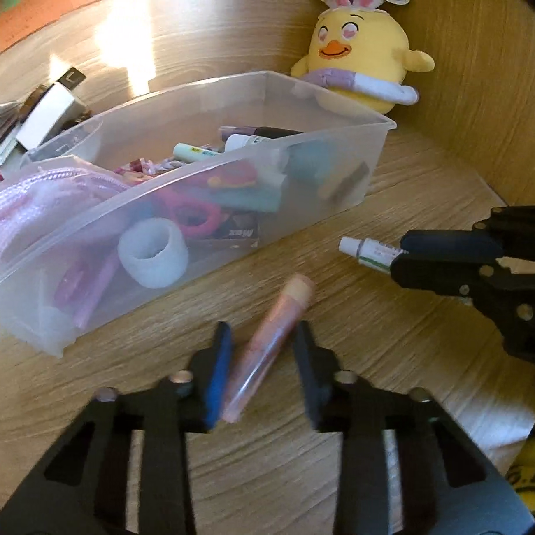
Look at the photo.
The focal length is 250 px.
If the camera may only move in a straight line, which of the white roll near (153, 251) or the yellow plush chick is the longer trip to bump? The yellow plush chick
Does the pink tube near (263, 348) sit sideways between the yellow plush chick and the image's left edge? Yes
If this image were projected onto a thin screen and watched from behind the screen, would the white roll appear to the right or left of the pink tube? Right
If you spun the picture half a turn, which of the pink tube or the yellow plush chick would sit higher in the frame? The pink tube
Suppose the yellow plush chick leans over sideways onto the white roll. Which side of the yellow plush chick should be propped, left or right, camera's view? Left
